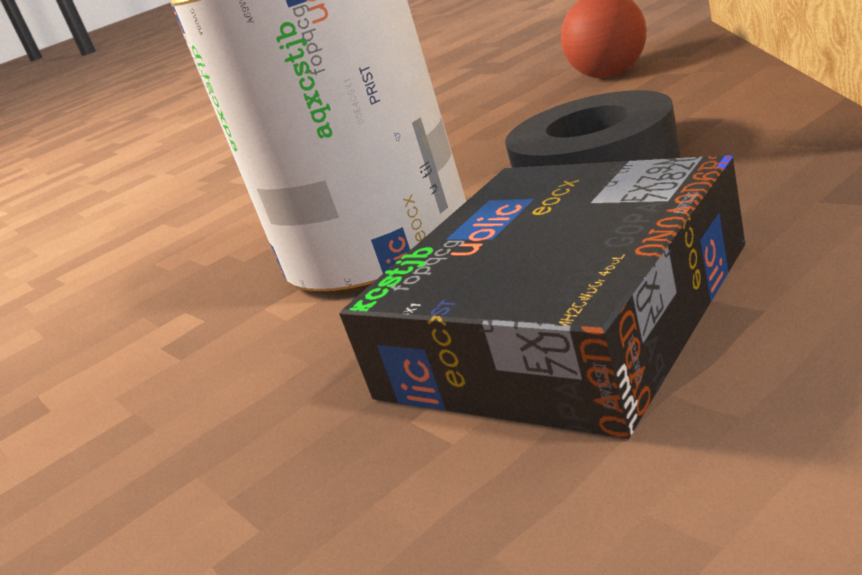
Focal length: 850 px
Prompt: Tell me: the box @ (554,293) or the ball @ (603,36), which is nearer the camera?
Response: The box.

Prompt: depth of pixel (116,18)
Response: 233.6 cm.

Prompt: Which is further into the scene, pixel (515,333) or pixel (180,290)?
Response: Pixel (180,290).

